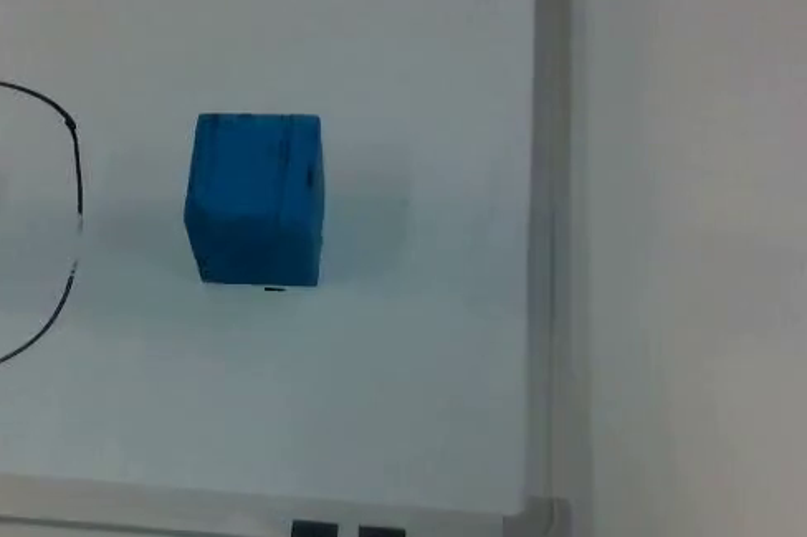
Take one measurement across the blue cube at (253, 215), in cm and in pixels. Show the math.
True size ≈ 6.7 cm
Endpoints: (252, 284), (256, 115)
Size in the image = sqrt((256 - 252)^2 + (284 - 115)^2) = 169 px
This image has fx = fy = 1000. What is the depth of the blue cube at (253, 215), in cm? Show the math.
Depth = focal length * true size / size in the image = 1000 * 6.7 / 169 = 39.6 cm
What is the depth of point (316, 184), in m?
0.389
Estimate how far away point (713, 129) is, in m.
0.438
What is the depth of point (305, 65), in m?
0.469
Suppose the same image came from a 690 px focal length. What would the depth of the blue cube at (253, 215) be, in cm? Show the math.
Depth = focal length * true size / size in the image = 690 * 6.7 / 169 = 27.4 cm
